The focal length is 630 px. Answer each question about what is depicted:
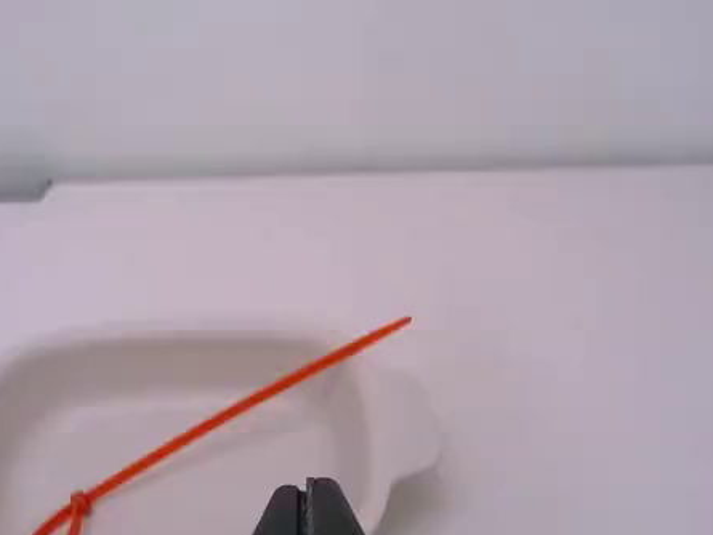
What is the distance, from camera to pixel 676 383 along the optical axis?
35.9 centimetres

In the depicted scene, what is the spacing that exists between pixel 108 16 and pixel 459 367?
378mm

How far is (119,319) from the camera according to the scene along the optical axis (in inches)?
15.21

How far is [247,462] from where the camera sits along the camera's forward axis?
299 mm

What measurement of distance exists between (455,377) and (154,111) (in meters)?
0.346

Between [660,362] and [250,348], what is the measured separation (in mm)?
235

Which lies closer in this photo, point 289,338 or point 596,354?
point 289,338

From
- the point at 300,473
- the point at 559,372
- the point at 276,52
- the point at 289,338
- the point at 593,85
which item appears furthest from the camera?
the point at 593,85

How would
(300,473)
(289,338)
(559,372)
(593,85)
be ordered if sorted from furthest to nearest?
1. (593,85)
2. (559,372)
3. (289,338)
4. (300,473)

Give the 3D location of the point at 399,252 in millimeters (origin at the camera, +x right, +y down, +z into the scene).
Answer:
(30, -11, 460)

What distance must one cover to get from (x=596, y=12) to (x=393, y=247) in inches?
10.33

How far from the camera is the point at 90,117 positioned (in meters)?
0.526

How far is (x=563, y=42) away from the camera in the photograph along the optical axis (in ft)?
1.767

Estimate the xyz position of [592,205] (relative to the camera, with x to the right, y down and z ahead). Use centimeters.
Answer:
(18.8, -4.9, 52.4)

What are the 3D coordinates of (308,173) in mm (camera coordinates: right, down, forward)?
(-45, -85, 575)

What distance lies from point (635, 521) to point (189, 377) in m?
0.224

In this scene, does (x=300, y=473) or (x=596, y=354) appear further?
(x=596, y=354)

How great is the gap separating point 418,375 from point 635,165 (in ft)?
1.211

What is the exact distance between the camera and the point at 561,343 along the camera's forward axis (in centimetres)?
38.3

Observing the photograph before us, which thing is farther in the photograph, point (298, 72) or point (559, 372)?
point (298, 72)

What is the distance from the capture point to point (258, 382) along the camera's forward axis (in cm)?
33.2

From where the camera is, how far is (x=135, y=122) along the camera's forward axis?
532 millimetres

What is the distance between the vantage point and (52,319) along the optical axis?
0.384 m
